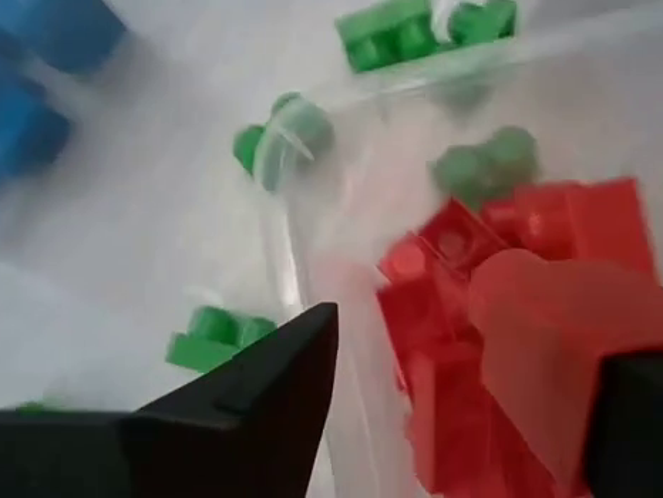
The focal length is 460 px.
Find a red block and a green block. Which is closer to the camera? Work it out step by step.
Red block: pixel (581, 222), depth ~ 23.6 cm
Green block: pixel (198, 355), depth ~ 27.4 cm
Depths: 23.6 < 27.4
Closer to the camera: red block
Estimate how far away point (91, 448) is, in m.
0.04
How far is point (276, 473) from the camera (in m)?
0.07
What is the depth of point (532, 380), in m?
0.10
